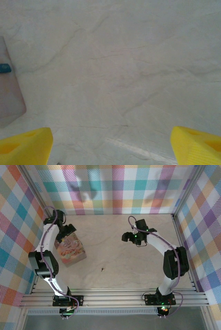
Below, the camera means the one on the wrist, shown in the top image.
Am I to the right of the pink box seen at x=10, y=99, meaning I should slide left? Yes.
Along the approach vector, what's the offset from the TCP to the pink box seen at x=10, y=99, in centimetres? Approximately 21.5 centimetres.
